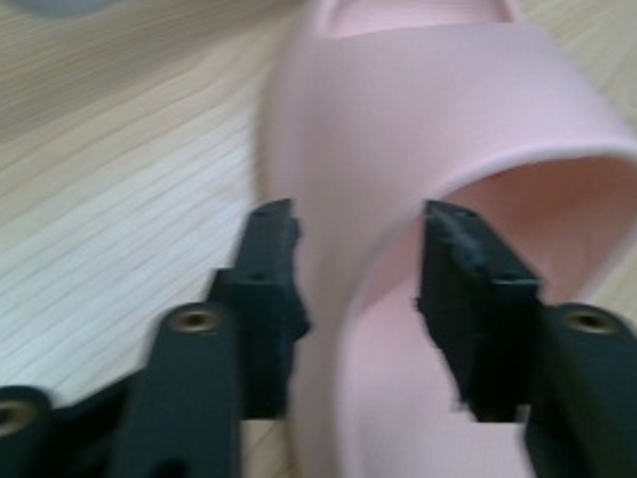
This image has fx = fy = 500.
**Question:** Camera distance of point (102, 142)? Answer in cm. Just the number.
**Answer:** 17.2

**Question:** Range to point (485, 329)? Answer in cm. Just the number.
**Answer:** 7.8

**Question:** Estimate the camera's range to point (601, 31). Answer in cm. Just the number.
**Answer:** 27.4

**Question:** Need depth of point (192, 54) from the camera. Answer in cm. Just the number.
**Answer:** 19.6

